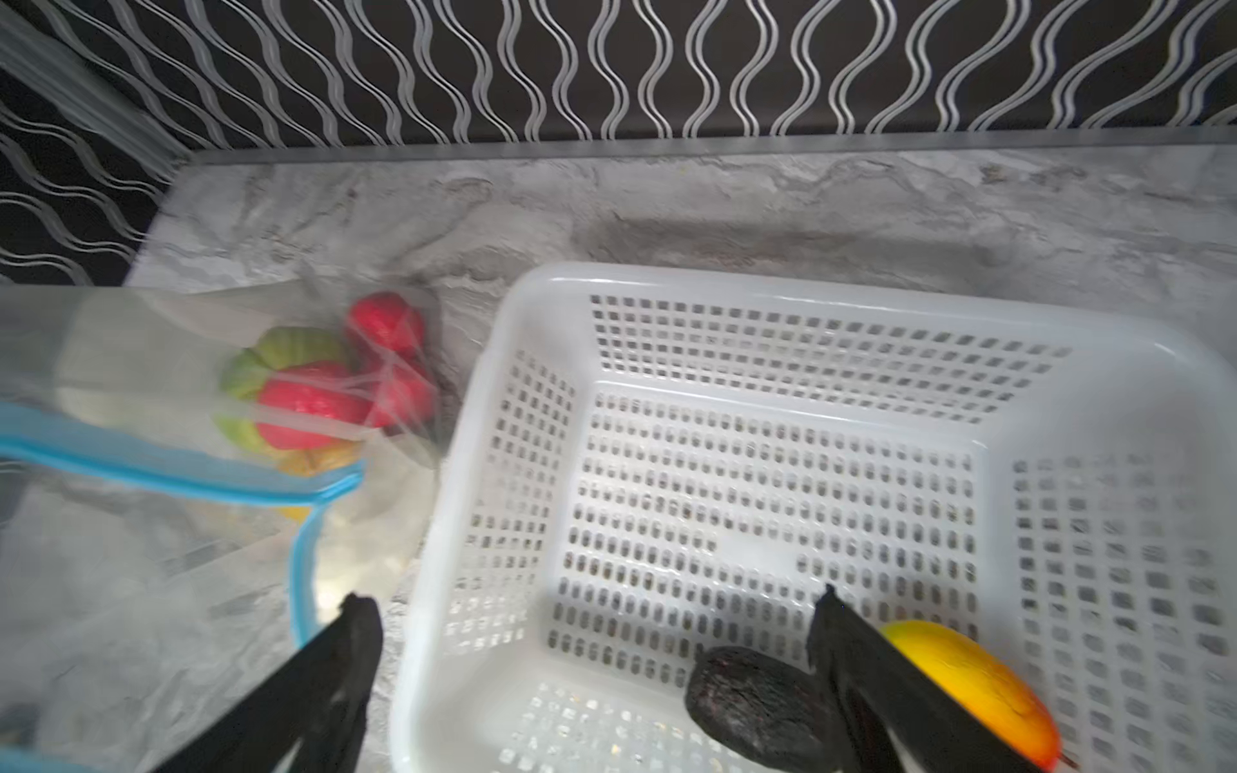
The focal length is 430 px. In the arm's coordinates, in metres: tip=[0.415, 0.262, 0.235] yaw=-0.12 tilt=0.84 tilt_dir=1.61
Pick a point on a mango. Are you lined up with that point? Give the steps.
Mango: at (964, 674)
Spot straight below the gripper: (650, 570)
Error right in the image ~ 0.158 m
Error up in the image ~ -0.044 m
Image right, in the arm's axes = (cos(yaw), sin(yaw)) = (cos(-0.12), sin(-0.12)) = (0.993, -0.120)
Image up, in the arm's axes = (-sin(yaw), cos(yaw)) = (0.120, 0.993)
Move = error right * image right + error up * image up = 0.158 * (0.993, -0.120) + (-0.044) * (0.120, 0.993) = (0.152, -0.063) m
New position = tip + move = (0.415, 0.262) + (0.152, -0.063) = (0.567, 0.199) m
Distance to move = sqrt(0.152**2 + (-0.063)**2) = 0.165 m
Lined up (within 0.02 m)? 0.165 >= 0.02, so no
